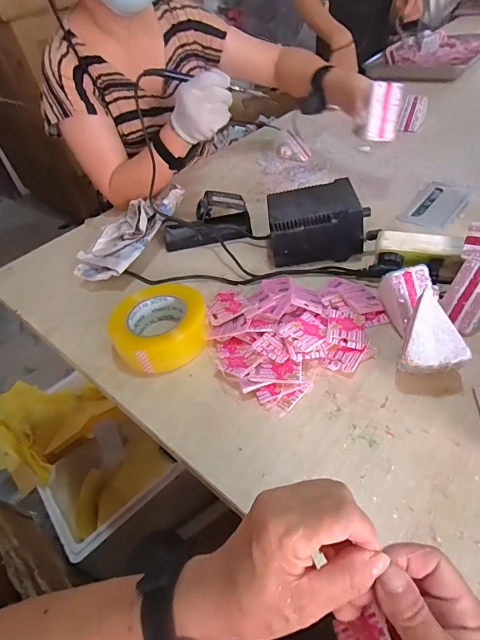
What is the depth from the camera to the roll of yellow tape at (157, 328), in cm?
51.7
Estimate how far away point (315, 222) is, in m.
0.588
